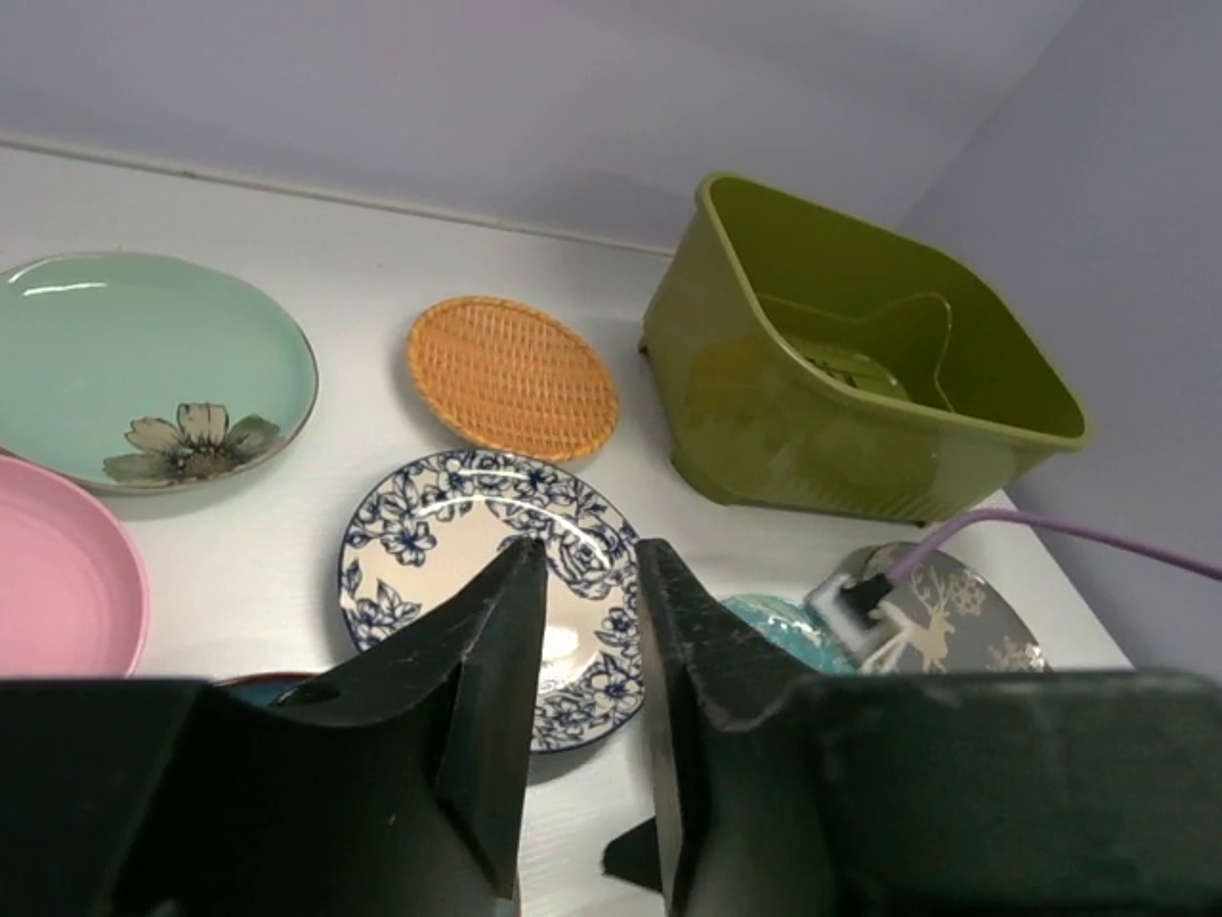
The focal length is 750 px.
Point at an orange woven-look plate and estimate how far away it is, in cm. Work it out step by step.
Position in the image: (506, 373)
Endpoints: (407, 352), (617, 401)
Size in the image = √((617 - 407)² + (401 - 352)²) = 216 px
True size ≈ 17.3 cm
Depth = focal length × true size / size in the image = 750 × 17.3 / 216 = 60.1 cm
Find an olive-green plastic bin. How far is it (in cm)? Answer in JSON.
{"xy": [825, 425], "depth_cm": 52.9}
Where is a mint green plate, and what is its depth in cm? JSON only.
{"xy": [155, 373], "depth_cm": 45.9}
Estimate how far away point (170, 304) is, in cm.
49.3
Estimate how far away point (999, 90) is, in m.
0.863
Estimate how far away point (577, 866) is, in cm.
40.4
